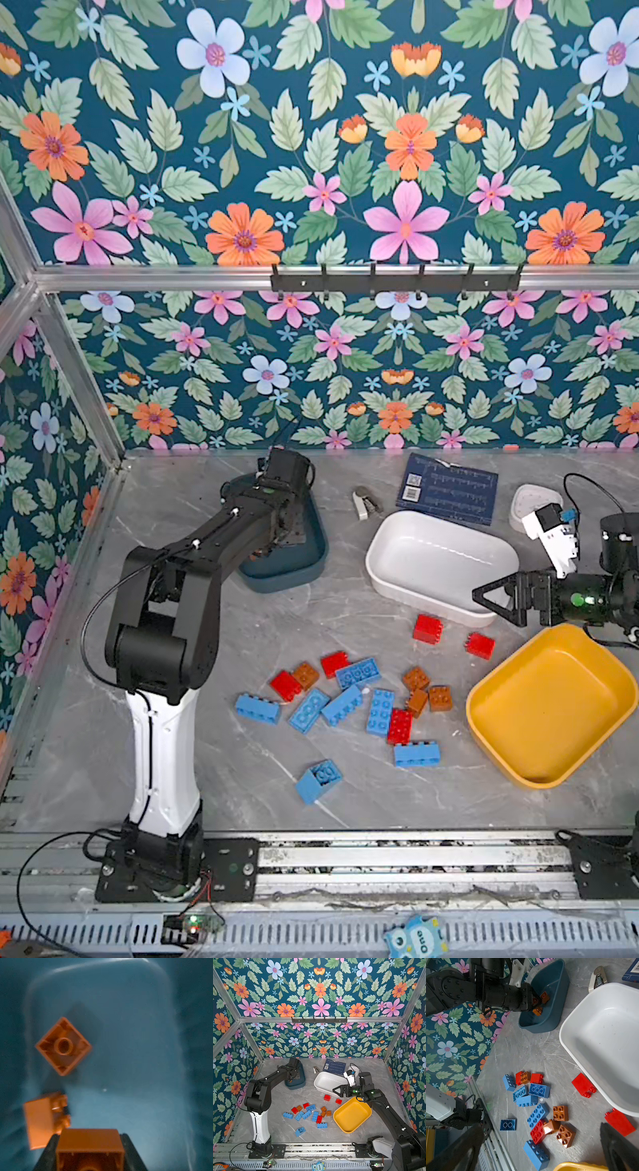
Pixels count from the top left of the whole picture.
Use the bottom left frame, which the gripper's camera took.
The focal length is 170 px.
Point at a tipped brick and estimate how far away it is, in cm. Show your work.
Pixel: (41, 1120)
Edges: (26, 1123), (70, 1117)
Size in the image = √((70 - 26)² + (1123 - 1117)²) = 44 px
True size ≈ 3.4 cm
Distance = focal length × true size / size in the image = 170 × 3.4 / 44 = 13.1 cm
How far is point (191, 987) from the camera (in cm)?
12.1
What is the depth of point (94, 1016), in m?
0.154
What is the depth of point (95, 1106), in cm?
14.7
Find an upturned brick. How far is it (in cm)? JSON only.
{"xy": [63, 1046], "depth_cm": 14.0}
